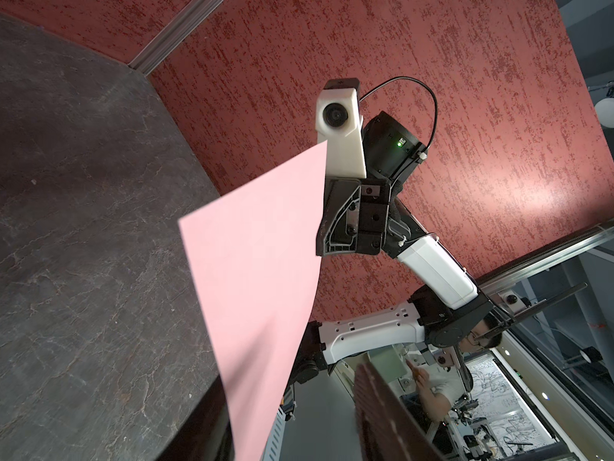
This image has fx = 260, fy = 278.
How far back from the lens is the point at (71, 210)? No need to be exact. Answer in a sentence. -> The point at (71, 210) lies at roughly 0.35m from the camera.
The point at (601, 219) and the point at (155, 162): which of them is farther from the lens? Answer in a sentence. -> Between the point at (601, 219) and the point at (155, 162), the object deeper in the scene is the point at (601, 219).
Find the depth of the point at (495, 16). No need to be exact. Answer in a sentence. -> Seen from the camera, the point at (495, 16) lies at a depth of 0.63m.
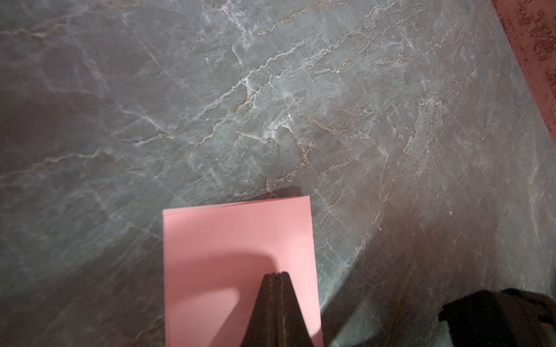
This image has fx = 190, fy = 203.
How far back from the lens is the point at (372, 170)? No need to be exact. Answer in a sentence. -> The point at (372, 170) lies at roughly 0.15m from the camera.
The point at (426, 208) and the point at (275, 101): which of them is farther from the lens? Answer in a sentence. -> Between the point at (426, 208) and the point at (275, 101), the object deeper in the scene is the point at (426, 208).
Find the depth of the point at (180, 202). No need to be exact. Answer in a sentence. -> Seen from the camera, the point at (180, 202) lies at a depth of 0.09m.
